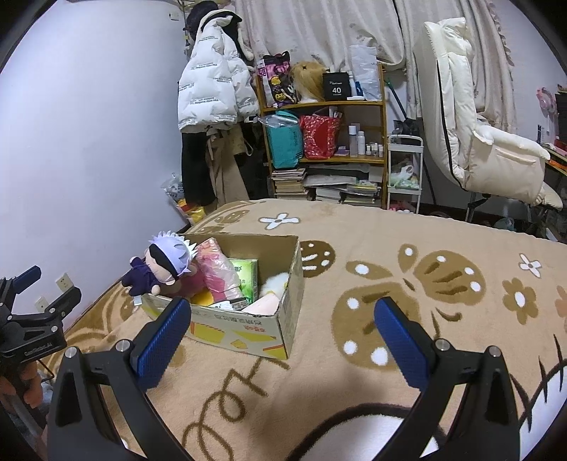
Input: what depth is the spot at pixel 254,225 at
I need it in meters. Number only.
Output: 0.583
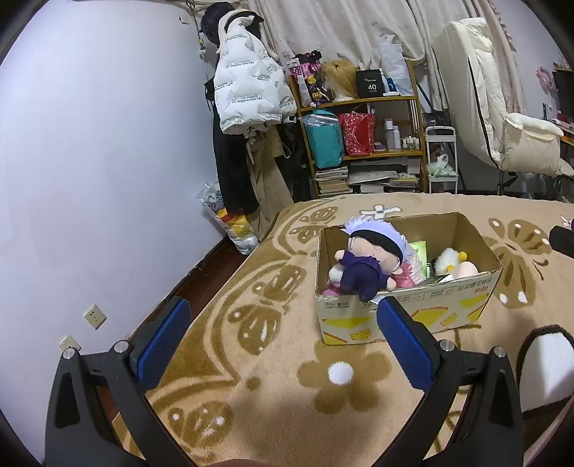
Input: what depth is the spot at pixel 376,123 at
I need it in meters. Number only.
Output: 1.171
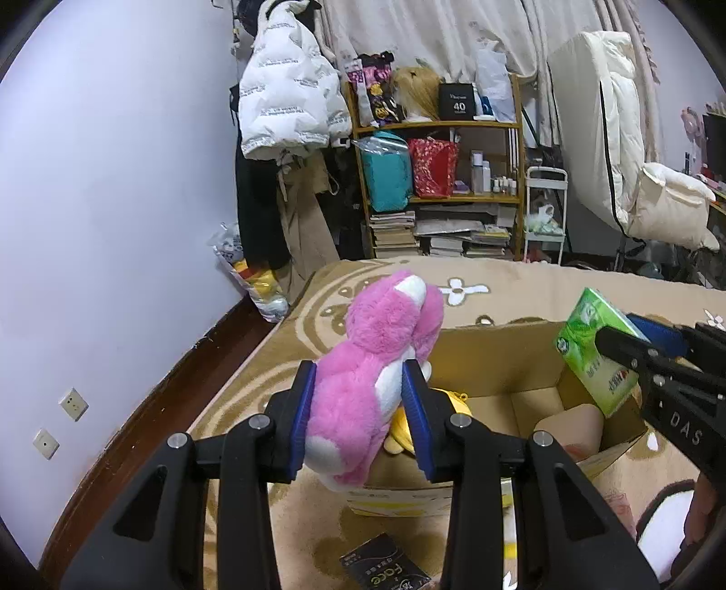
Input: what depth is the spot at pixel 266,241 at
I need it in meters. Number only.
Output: 1.048
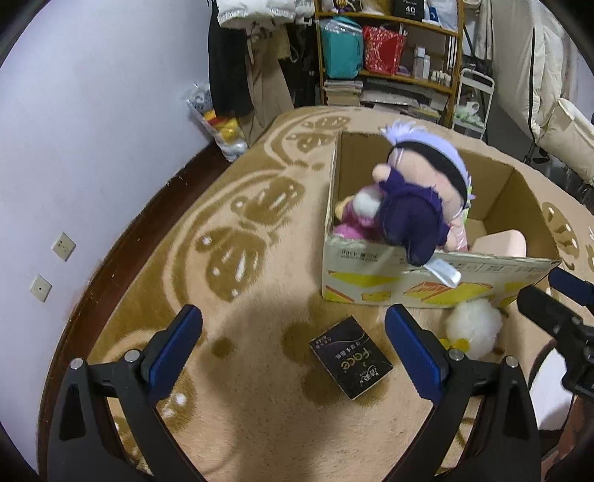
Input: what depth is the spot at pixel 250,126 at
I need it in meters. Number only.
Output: 1.045
